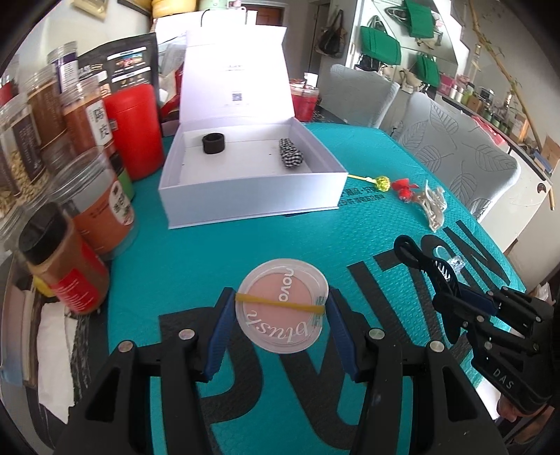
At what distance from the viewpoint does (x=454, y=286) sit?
13.8 cm

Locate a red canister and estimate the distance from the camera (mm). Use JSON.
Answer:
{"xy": [135, 131], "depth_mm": 238}

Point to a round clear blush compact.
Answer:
(282,303)

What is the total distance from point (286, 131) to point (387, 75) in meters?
2.130

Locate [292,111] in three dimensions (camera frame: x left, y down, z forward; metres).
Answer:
(-0.027, -0.252, 0.378)

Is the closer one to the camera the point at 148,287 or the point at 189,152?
the point at 148,287

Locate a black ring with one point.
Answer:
[212,142]

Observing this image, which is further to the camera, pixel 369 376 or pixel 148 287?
pixel 148 287

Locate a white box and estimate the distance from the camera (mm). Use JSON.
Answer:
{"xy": [252, 196], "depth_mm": 236}

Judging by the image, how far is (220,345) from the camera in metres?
0.082

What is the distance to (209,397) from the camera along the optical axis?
0.412 feet

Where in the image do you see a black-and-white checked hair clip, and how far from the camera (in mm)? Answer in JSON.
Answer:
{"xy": [289, 155], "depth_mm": 314}

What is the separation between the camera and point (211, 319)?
8.7 centimetres

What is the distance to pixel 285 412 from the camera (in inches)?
4.89

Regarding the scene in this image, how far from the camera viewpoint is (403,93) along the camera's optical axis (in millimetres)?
1637

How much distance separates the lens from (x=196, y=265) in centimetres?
20.8

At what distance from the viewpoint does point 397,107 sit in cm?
172.8

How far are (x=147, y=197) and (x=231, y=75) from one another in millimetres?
296

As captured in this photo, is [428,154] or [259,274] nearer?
[259,274]

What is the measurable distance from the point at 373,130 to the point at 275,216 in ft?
1.496

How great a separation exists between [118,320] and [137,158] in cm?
24.3

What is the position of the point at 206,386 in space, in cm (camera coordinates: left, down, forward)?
(5.7, 11.7, 13.2)
